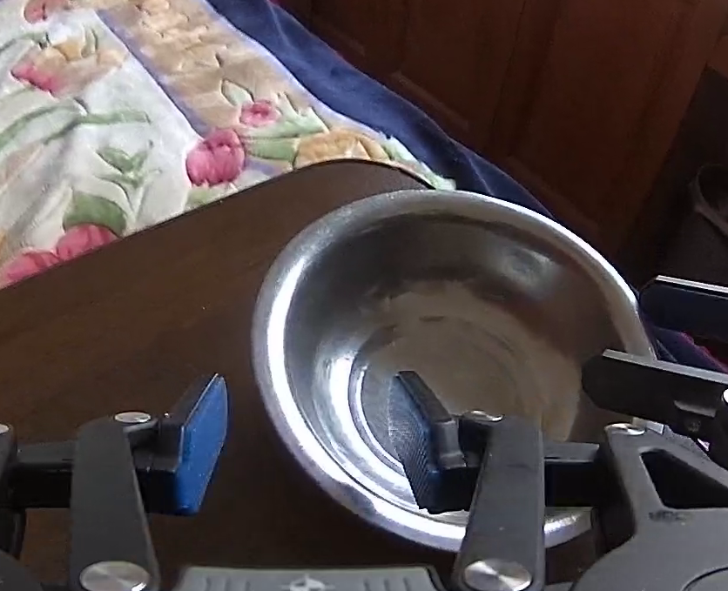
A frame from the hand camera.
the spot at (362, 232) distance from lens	0.205 meters
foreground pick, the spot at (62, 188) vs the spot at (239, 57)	The spot at (62, 188)
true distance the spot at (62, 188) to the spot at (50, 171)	0.036 meters
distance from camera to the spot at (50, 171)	0.638 meters
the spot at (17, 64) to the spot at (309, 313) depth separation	0.565 meters
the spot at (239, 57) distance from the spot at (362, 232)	0.709 meters
